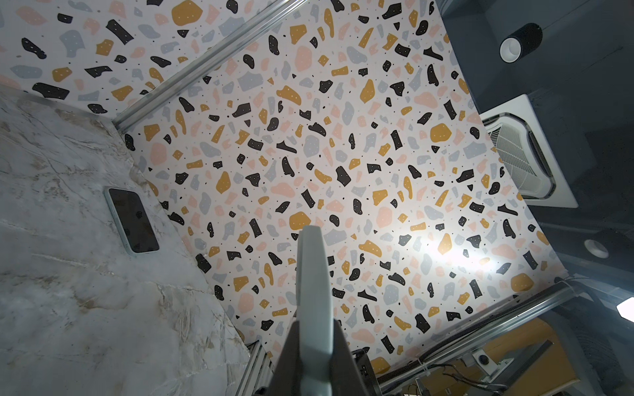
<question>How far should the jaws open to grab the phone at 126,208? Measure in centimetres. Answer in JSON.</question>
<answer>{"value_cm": 6.8}</answer>
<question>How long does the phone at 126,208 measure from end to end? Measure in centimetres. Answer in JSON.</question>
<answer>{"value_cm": 14.8}</answer>
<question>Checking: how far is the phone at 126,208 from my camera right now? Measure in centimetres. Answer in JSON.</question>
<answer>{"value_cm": 48.8}</answer>
